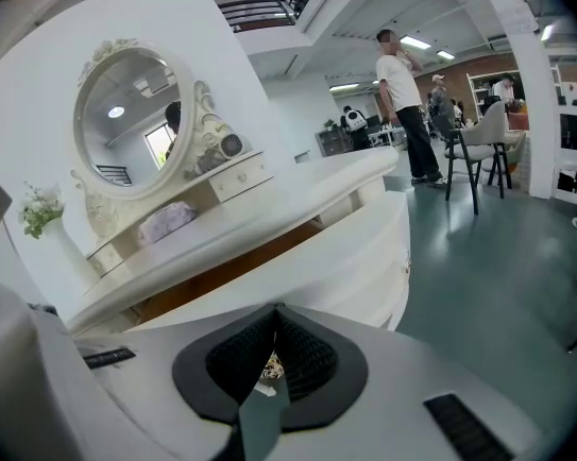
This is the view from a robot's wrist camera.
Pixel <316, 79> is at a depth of 2813 millimeters.
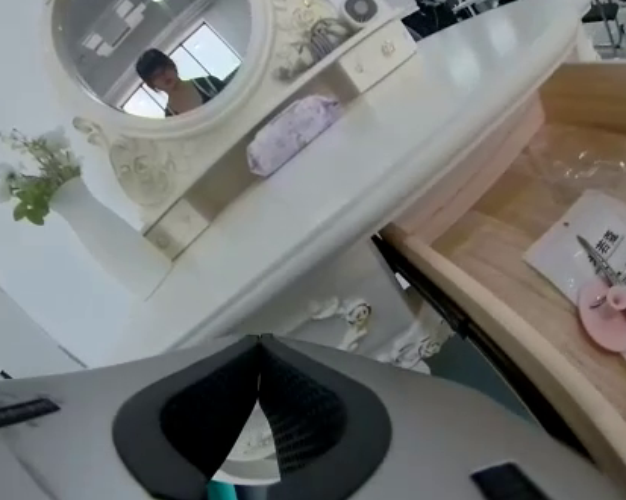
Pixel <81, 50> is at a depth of 233 millimeters.
